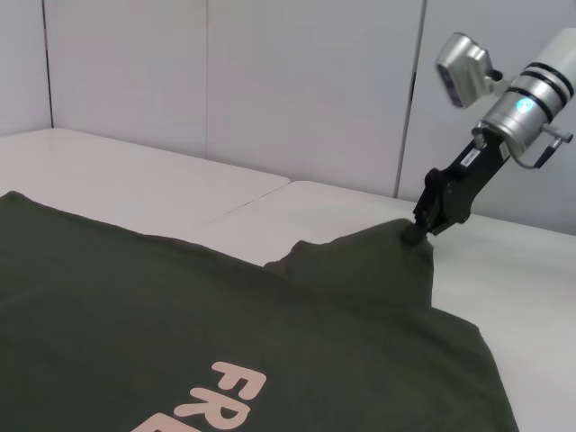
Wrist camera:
Compute the depth of the spot at pixel (x=261, y=333) in camera coordinates. Answer in centimetres. Return JSON.
=> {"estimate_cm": 49.0}
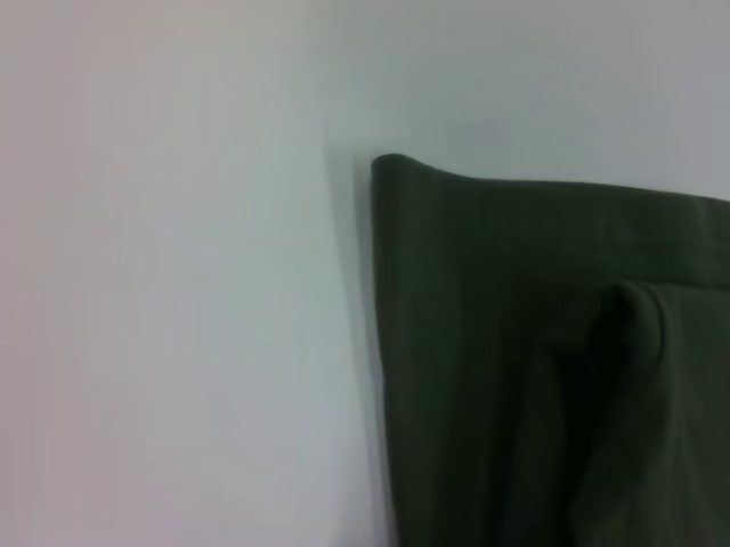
Compute the depth of the spot at pixel (x=22, y=22) in camera coordinates. Answer in centimetres. Return JSON.
=> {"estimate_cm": 17.7}
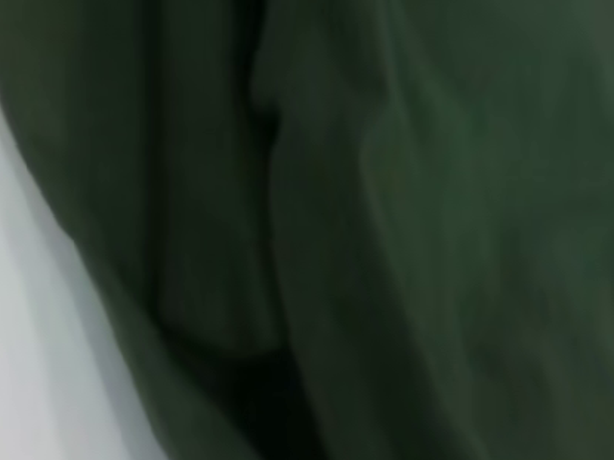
Compute the depth of the spot at pixel (x=144, y=373) in camera coordinates. Answer in centimetres. Return JSON.
=> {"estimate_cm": 18.9}
